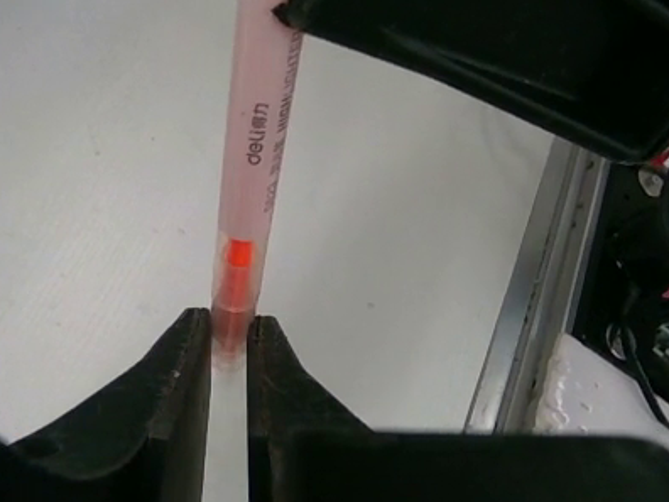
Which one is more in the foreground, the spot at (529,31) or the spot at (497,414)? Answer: The spot at (529,31)
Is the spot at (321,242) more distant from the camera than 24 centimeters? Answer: Yes
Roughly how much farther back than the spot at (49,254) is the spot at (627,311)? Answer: About 19.3 centimeters
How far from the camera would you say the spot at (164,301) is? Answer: About 36.8 centimeters
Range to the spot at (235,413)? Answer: About 36.8 centimeters
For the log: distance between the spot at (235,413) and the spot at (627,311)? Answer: About 33.0 centimeters
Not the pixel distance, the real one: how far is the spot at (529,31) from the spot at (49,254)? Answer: About 30.5 centimeters
